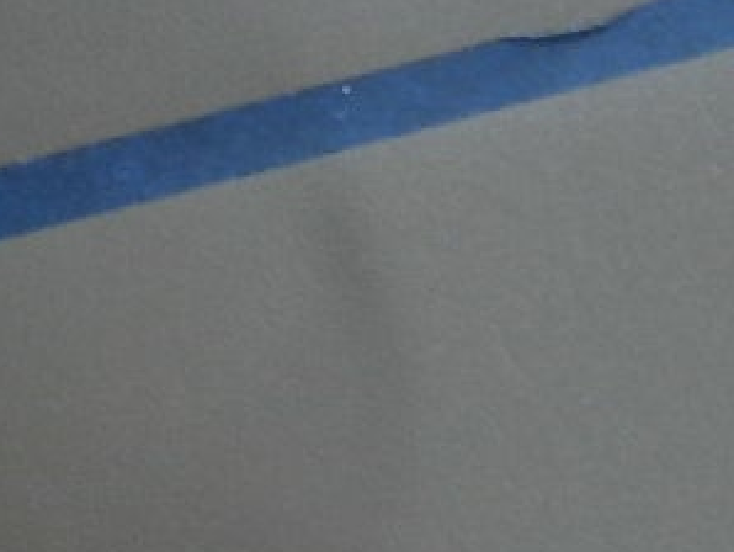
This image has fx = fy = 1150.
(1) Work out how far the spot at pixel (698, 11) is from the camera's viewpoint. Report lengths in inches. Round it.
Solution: approximately 7 in
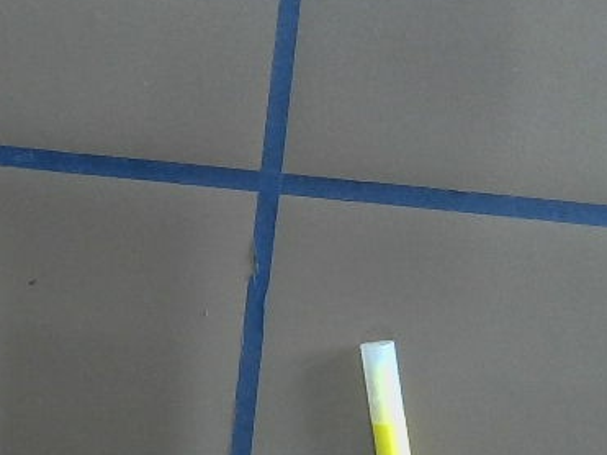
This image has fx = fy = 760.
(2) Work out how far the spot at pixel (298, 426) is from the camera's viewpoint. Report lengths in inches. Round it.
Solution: approximately 14 in
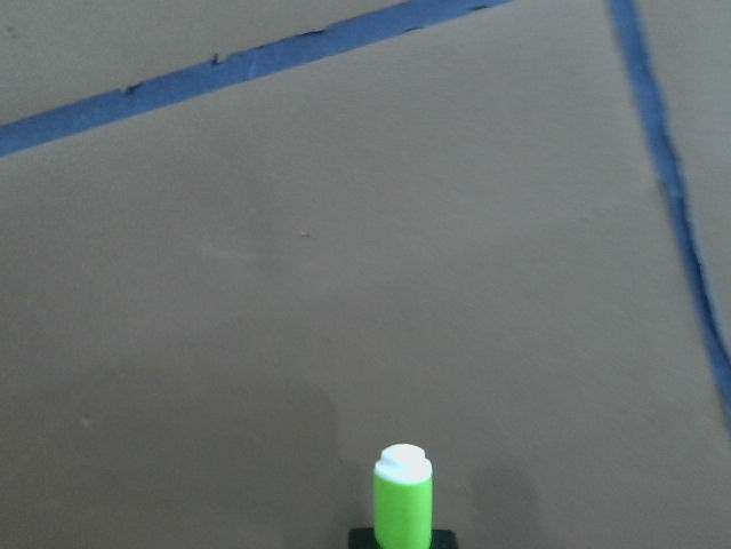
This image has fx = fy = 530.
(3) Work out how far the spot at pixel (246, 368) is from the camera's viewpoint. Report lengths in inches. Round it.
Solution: approximately 7 in
